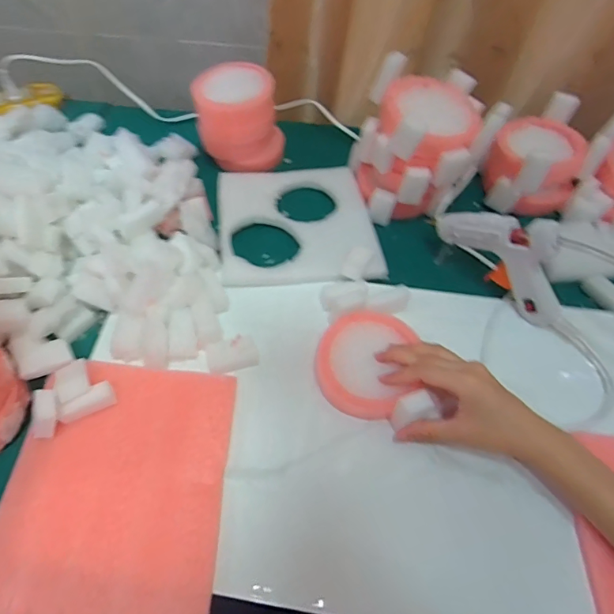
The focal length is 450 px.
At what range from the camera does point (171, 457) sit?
0.37 m

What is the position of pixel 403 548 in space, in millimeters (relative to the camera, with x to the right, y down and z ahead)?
(72, 188, 376)

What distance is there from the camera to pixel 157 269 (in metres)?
0.42

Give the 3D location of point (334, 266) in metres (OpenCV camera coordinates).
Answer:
(0.026, -0.044, 0.476)

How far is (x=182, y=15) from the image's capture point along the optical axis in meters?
0.68

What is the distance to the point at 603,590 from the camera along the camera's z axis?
36.1 cm

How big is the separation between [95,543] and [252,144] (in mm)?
459

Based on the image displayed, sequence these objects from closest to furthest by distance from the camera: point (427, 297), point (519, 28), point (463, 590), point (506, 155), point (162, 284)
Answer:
point (463, 590) → point (162, 284) → point (427, 297) → point (506, 155) → point (519, 28)

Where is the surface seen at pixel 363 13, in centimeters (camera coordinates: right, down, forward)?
(6.8, -37.0, 54.8)

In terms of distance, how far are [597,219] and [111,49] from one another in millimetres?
761

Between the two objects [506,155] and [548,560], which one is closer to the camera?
[548,560]

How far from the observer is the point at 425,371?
0.40 metres

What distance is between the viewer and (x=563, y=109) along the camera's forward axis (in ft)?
1.86

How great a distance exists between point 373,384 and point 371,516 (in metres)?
0.11

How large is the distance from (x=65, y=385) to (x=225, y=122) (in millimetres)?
354

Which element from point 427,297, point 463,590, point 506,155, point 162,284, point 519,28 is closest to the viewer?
point 463,590

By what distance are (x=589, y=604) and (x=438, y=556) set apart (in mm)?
103

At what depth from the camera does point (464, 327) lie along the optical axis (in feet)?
1.57

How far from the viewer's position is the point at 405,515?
0.39m

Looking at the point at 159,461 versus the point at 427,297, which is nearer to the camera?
the point at 159,461

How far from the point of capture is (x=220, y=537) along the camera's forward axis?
1.155 feet

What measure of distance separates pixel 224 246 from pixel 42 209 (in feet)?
0.63

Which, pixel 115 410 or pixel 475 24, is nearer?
pixel 115 410
